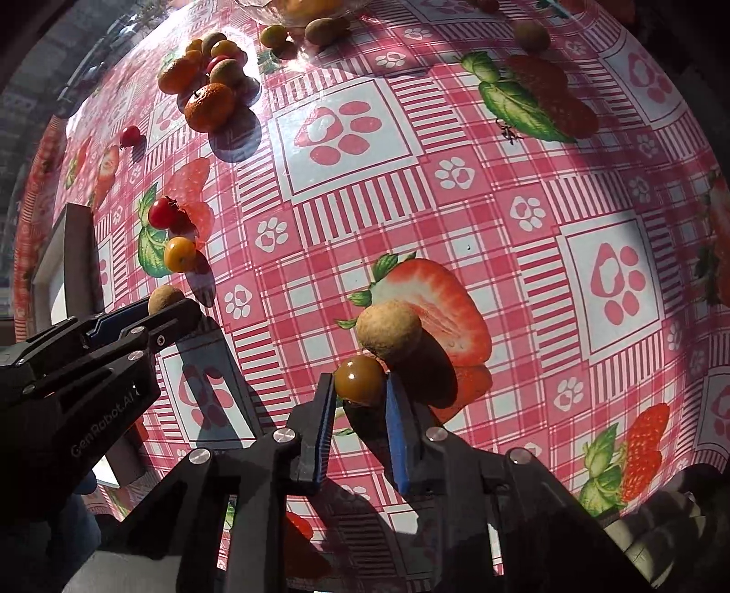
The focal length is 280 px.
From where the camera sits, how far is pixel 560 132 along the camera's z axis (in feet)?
0.341

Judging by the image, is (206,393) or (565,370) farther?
(206,393)

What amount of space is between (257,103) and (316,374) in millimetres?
177

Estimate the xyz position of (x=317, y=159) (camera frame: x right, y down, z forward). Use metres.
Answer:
(-0.022, -0.081, 0.132)

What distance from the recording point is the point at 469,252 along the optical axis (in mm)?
120

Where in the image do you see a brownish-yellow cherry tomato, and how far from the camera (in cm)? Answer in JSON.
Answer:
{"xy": [360, 379], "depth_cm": 10.7}

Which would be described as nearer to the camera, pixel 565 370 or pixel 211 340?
pixel 565 370

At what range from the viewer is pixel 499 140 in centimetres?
11.3

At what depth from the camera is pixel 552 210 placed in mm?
109

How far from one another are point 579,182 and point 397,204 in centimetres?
10.5

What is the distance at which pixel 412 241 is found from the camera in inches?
4.93

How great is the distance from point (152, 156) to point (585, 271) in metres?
0.316

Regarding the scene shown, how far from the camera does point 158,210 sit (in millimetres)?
138

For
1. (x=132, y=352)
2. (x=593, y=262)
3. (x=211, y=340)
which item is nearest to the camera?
(x=132, y=352)

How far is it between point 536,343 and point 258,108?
21.3 cm

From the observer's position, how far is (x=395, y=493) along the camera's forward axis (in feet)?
0.424

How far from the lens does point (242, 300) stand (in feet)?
0.469

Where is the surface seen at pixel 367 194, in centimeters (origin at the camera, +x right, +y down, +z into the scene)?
(0.5, -5.7, 12.8)
